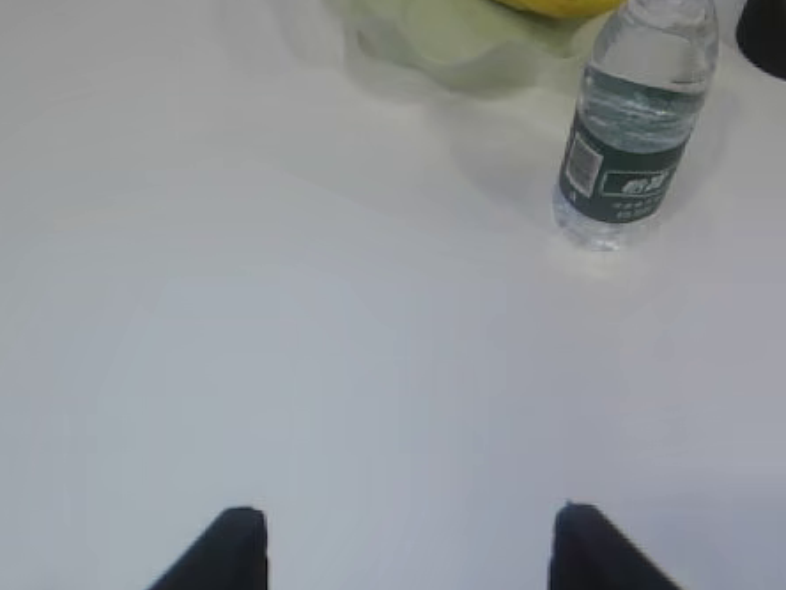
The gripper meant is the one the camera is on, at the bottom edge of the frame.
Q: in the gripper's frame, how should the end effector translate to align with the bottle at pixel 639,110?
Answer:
11.2 cm right and 2.5 cm up.
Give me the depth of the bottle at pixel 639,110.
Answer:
Around 41.2 cm.
